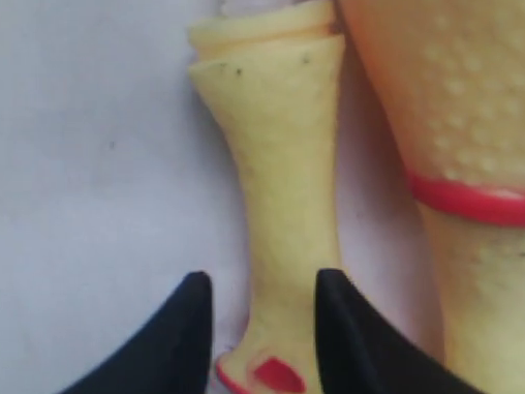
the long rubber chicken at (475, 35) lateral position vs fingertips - 3.8 cm right
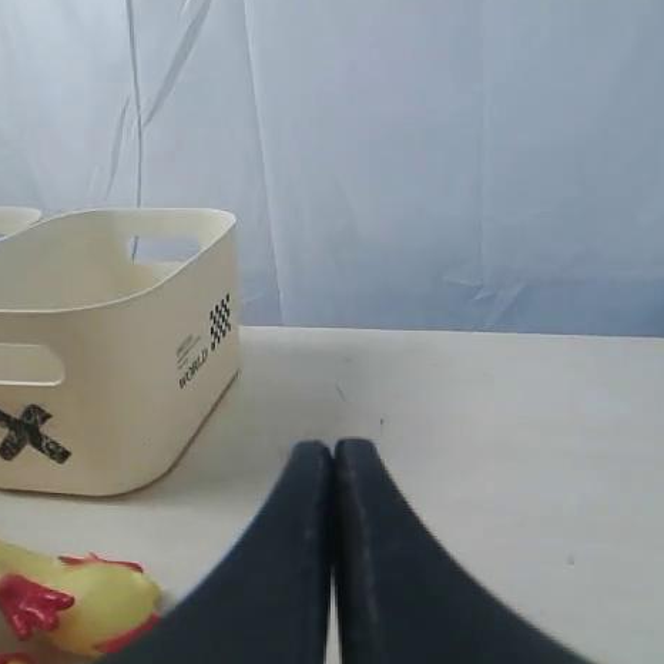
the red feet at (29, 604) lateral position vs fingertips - 13.4 cm left
